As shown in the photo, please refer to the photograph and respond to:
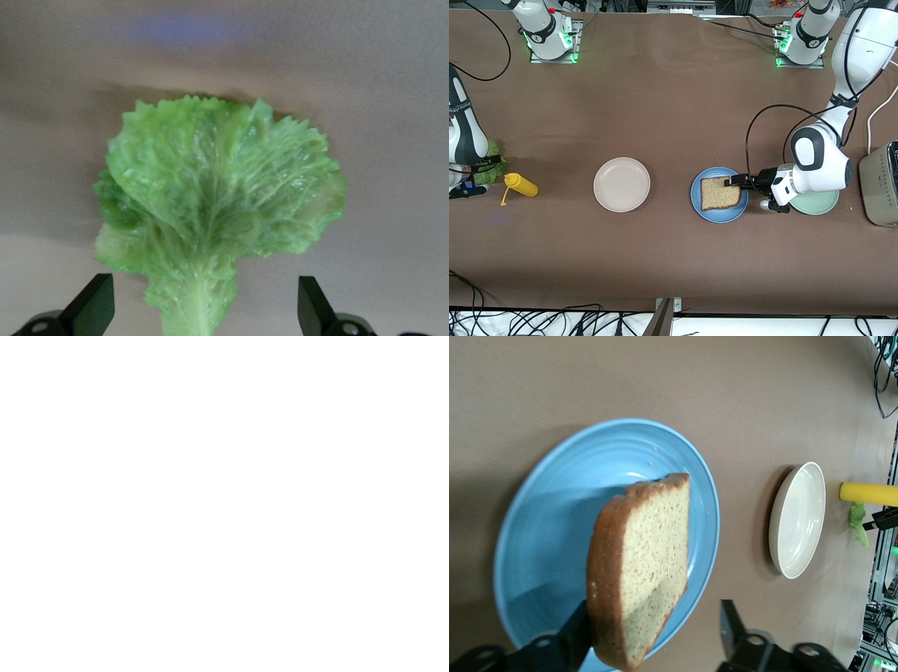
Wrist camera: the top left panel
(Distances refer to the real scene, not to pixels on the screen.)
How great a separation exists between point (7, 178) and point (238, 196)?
112 millimetres

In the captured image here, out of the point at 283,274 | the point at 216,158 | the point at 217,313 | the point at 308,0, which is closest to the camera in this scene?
the point at 308,0

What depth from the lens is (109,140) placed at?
0.109 meters

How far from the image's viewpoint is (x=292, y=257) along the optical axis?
0.195 m

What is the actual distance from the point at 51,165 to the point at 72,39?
0.062m

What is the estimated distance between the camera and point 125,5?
10.7 centimetres

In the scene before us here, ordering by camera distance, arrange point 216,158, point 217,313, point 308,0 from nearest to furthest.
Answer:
point 308,0 → point 216,158 → point 217,313

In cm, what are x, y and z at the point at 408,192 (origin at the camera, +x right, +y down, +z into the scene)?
(9.7, 1.3, 16.4)

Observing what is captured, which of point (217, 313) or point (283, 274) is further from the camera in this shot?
point (283, 274)

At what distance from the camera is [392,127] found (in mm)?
139

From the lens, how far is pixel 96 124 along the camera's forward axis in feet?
0.442

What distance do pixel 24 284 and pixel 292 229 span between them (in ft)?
0.585

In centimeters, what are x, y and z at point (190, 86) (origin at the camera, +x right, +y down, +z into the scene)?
(-1.4, -3.2, 12.5)

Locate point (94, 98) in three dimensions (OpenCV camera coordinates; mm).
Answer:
(-52, -28, 128)

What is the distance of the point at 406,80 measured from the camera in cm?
12.6

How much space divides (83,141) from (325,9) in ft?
0.366

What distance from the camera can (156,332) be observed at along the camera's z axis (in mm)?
250

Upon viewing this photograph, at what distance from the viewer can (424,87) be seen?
5.03 inches

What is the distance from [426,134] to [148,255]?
145 mm

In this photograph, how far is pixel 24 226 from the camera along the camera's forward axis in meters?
0.172

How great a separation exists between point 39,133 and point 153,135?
0.185 ft

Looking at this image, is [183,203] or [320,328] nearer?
[320,328]

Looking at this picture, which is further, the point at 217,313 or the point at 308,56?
the point at 217,313
